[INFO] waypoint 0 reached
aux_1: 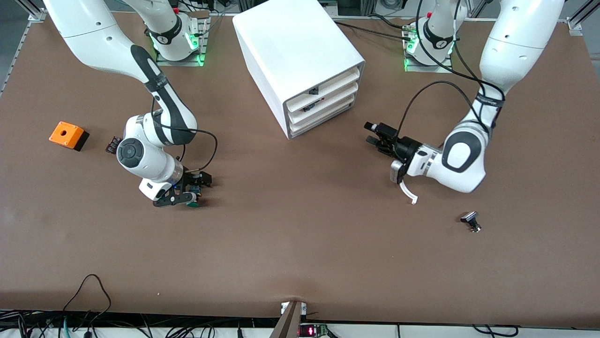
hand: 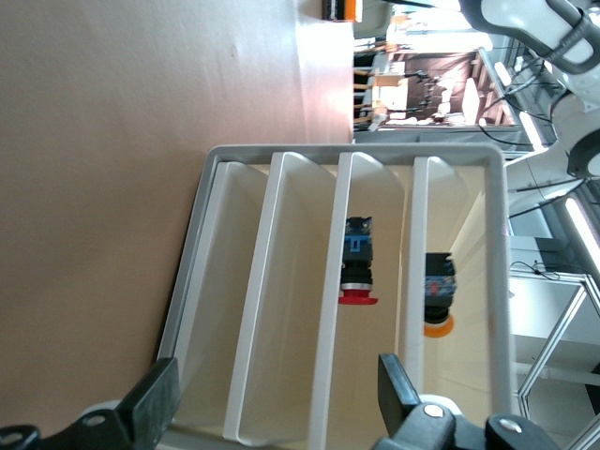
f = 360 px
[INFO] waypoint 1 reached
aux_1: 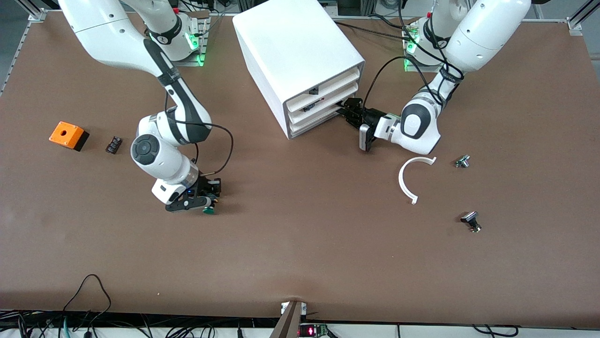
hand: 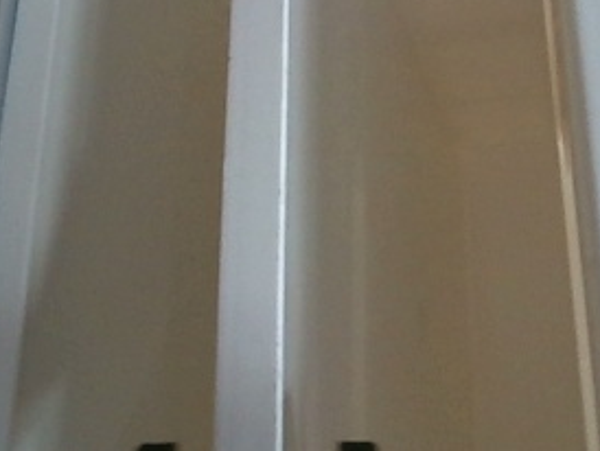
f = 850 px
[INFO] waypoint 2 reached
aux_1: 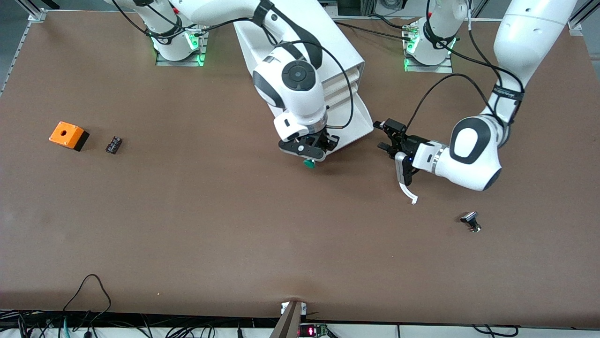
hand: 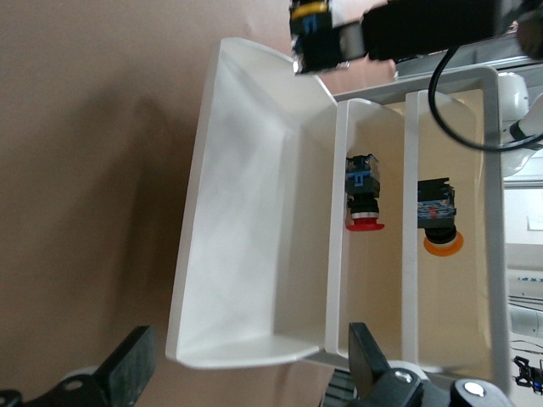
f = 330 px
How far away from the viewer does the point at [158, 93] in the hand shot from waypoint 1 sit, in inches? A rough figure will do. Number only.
9
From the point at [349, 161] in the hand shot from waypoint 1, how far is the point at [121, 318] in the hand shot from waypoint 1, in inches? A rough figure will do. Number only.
3
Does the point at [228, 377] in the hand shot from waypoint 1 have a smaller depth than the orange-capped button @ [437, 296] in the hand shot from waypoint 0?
yes
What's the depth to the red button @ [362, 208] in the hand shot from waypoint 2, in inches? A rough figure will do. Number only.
13
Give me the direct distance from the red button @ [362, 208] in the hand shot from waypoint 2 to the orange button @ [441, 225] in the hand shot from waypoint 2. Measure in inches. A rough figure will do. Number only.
3
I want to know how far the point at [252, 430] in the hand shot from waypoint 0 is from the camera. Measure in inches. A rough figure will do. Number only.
11
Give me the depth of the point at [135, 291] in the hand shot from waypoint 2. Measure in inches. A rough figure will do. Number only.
12
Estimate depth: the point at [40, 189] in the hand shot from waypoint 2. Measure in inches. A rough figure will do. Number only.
9
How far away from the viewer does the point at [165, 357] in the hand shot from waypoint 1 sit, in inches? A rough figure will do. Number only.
9
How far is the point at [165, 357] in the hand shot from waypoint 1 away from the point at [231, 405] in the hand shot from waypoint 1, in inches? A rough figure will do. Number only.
3
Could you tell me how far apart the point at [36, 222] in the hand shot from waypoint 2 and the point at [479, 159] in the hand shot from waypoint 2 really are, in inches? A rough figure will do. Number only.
14
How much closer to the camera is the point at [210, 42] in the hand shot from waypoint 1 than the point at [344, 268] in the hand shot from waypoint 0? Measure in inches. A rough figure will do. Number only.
2
